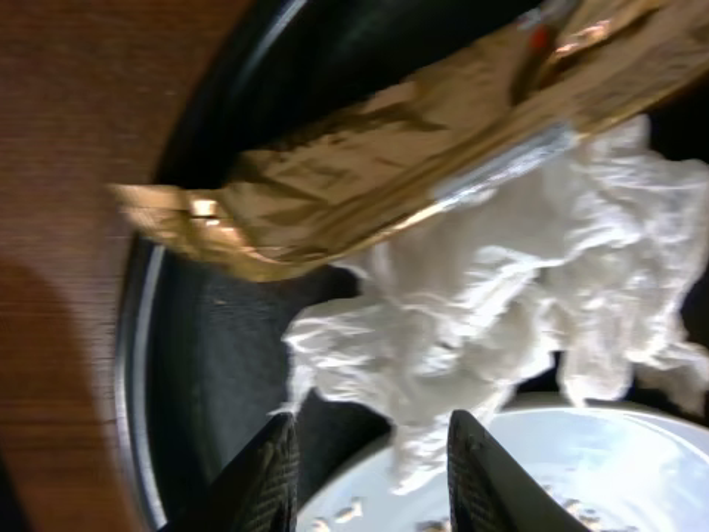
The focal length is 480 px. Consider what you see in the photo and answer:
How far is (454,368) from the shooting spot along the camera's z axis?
10.8 cm

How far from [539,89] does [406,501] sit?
0.131 m

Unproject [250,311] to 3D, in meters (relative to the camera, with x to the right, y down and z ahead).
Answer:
(-0.031, 0.014, 0.146)

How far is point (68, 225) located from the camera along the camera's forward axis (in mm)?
147

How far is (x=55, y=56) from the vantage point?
131 mm

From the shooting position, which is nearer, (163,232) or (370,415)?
(163,232)

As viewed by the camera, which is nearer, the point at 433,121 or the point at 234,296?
the point at 433,121

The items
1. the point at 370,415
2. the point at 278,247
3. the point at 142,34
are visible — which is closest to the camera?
the point at 278,247

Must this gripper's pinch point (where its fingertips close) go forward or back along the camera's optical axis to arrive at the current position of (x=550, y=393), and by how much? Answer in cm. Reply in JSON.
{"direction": "forward", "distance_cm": 3.7}

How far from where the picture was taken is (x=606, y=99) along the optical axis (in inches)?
3.63

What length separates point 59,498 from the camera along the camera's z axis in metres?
0.183

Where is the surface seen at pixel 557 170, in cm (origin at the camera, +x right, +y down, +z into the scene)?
(4.2, -2.0, 9.7)

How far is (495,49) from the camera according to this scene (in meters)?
0.106

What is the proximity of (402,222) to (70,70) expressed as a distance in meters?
0.104

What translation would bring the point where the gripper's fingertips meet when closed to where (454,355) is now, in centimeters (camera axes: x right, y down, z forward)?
(1.9, -1.4, 1.2)

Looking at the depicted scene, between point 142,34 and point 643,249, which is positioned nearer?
point 643,249

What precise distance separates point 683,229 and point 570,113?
0.117ft

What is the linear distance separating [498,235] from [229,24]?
3.44 inches

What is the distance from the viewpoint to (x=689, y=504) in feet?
0.476

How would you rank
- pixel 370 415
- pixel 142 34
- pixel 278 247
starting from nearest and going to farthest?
pixel 278 247 → pixel 142 34 → pixel 370 415

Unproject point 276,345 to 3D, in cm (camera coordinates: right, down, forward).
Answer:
(-2.4, 2.4, 15.0)

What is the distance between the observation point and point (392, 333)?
11.0 centimetres

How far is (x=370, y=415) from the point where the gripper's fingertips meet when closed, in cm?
6.1

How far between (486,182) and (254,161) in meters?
0.051

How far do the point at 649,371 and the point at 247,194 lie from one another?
0.115 m

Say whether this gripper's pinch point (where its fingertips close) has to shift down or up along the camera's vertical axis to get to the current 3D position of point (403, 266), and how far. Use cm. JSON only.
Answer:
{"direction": "up", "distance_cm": 3.4}

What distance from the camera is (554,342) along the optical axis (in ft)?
0.362
